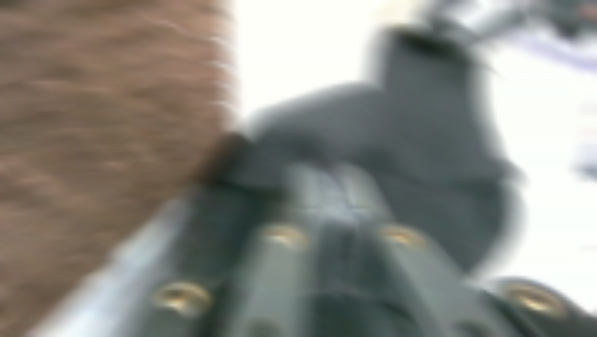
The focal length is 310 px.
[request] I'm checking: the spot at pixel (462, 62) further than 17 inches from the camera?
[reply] no
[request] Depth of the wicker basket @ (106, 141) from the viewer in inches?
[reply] 3.6 inches
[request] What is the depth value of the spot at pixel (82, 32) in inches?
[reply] 2.6 inches
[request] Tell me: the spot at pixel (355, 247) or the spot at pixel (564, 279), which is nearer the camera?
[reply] the spot at pixel (355, 247)
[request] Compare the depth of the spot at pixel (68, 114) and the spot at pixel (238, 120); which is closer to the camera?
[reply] the spot at pixel (68, 114)
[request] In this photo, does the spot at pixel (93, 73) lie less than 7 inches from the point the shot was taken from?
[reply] yes
